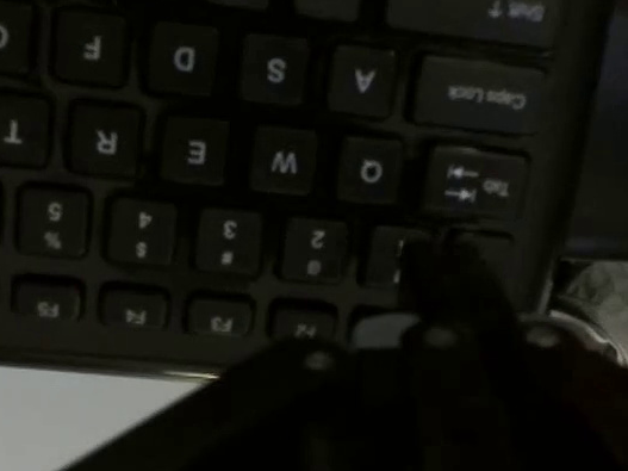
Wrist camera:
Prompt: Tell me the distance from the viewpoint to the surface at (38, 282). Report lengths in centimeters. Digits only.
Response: 18.7

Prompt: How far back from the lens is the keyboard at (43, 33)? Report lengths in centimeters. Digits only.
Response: 17.5

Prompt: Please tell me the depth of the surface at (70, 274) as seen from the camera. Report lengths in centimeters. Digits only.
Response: 19.0

